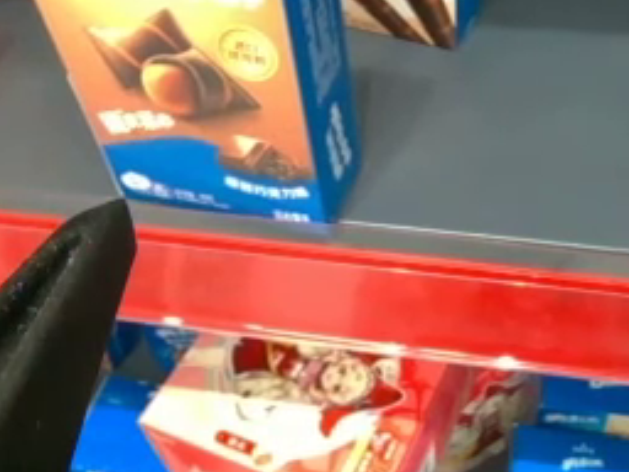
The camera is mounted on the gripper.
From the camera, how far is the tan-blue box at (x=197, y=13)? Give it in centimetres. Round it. 23 centimetres.
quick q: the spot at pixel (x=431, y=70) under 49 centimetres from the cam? Yes.
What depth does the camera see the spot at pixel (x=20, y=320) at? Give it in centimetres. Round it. 10 centimetres.
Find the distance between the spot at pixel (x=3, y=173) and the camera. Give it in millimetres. 336 millimetres.
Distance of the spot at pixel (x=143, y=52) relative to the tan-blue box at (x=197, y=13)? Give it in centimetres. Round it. 3 centimetres.
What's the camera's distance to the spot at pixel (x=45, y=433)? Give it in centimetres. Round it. 10 centimetres.
